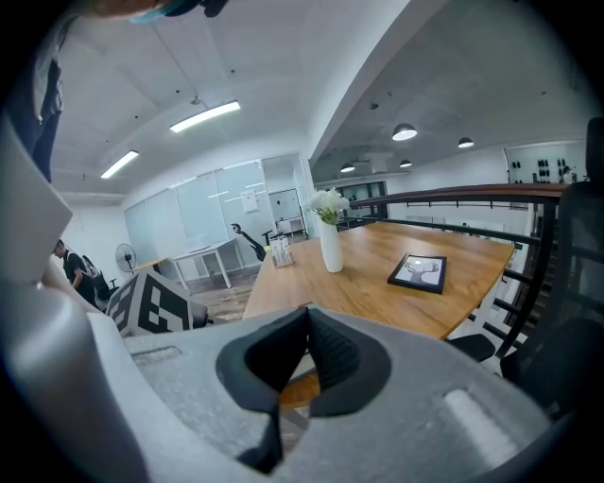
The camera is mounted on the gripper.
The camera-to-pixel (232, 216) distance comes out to 3.2 m.
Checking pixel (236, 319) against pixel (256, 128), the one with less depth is pixel (236, 319).
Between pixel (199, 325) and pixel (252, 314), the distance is 0.3 m.
